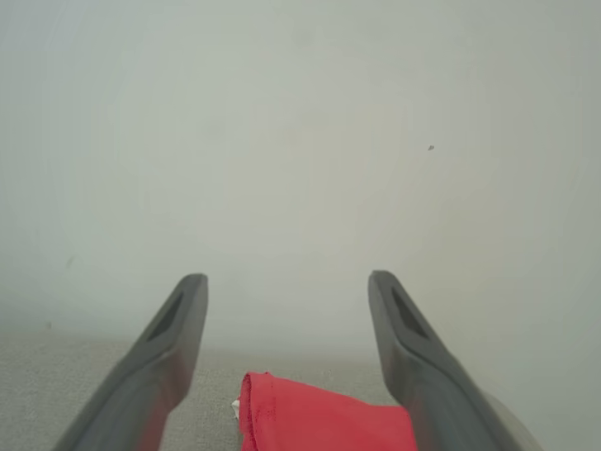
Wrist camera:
How far away does the spot at [353, 378] sit from the point where this was shot?
a: 19 cm
b: 74 cm
c: 38 cm
d: 147 cm
c
How far away does the spot at [69, 327] sit from the point where this was shot?
a: 23 cm
b: 210 cm
c: 101 cm
d: 48 cm
d
How far away does the spot at [281, 142] sit from the point where this was shot?
a: 24 cm
b: 44 cm
c: 80 cm
d: 13 cm
b
How far away does the spot at [504, 59] sit from the point where this was shot?
a: 25 cm
b: 9 cm
c: 42 cm
d: 15 cm
c
How far away does the spot at [3, 187] sit from the point where this was shot?
a: 20 cm
b: 43 cm
c: 9 cm
b
How far away does the spot at [402, 252] sit from the point where this was shot?
a: 48 cm
b: 96 cm
a
Report the depth value at the spot at [89, 163].
a: 43 cm
b: 31 cm
c: 60 cm
d: 22 cm
a
Say how far the spot at [3, 187] is from the spot at [504, 59].
a: 53 cm
b: 26 cm
a
